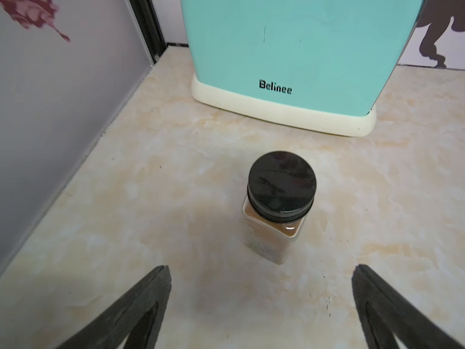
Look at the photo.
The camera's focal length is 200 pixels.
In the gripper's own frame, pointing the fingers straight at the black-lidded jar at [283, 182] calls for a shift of 0.01 metres right and 0.03 metres up.
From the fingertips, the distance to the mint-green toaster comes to 0.20 metres.
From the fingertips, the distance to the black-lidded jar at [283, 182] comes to 0.05 metres.
